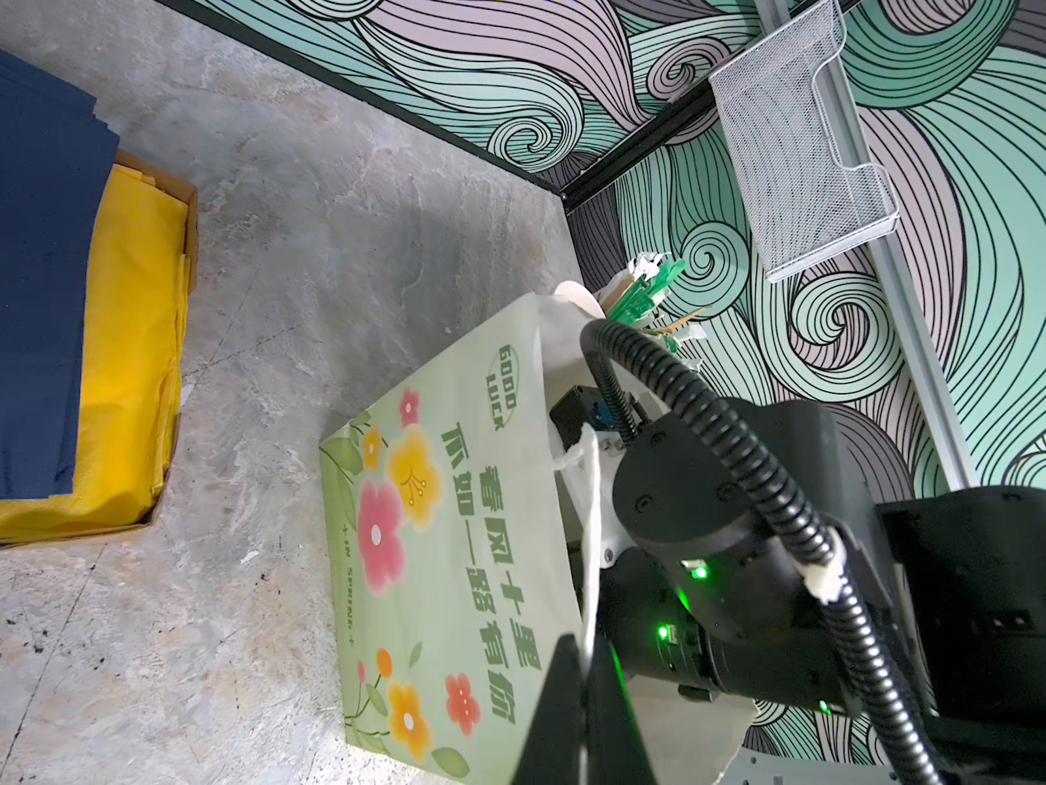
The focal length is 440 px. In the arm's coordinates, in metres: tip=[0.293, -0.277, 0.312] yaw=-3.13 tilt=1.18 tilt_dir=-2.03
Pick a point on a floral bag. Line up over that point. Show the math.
Floral bag: pixel (452, 579)
Where the gripper would land: (197, 663)
Error right in the picture ≈ 0.060 m
Error up in the picture ≈ 0.035 m
Picture right, in the arm's axes = (cos(yaw), sin(yaw)) = (cos(-3.13), sin(-3.13)) = (-1.000, -0.012)
Picture up, in the arm's axes = (-sin(yaw), cos(yaw)) = (0.012, -1.000)
Move = error right × picture right + error up × picture up = 0.060 × (-1.000, -0.012) + 0.035 × (0.012, -1.000) = (-0.060, -0.036) m
Goal = tip + move = (0.293, -0.277) + (-0.060, -0.036) = (0.233, -0.313) m
Distance to move = √((-0.060)² + (-0.036)²) = 0.070 m
Lined up already (within 0.02 m)? 0.070 ≥ 0.02, so no
